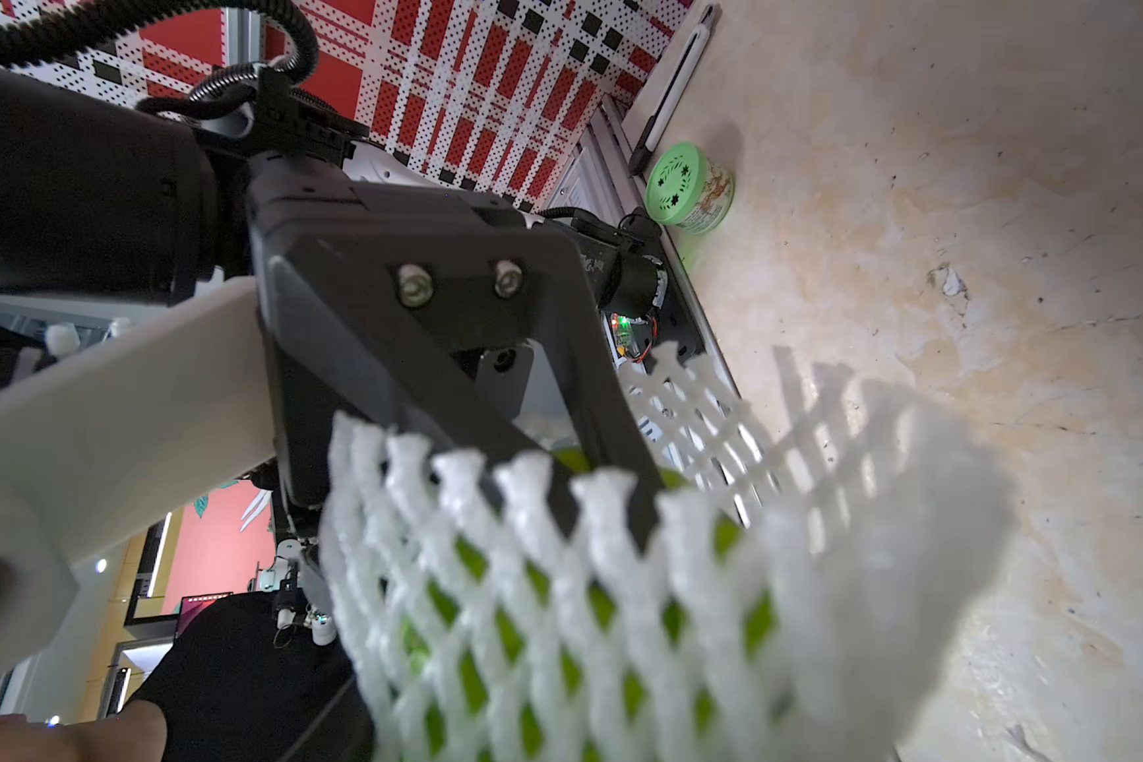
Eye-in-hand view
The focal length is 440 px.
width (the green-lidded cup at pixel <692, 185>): 8.0 centimeters
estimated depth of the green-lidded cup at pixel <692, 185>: 38.9 centimeters
